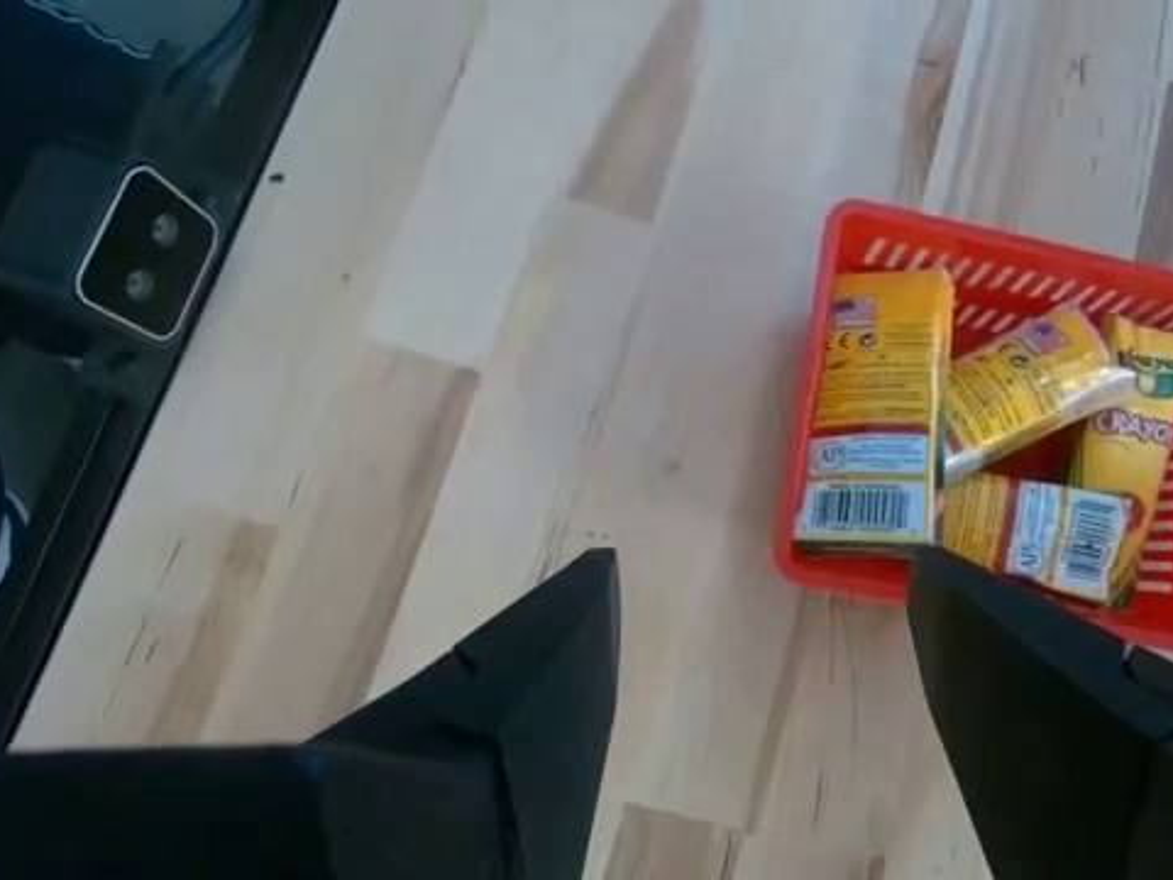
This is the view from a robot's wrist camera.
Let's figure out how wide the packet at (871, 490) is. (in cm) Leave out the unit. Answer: 3.5
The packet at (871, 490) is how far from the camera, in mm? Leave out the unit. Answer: 212
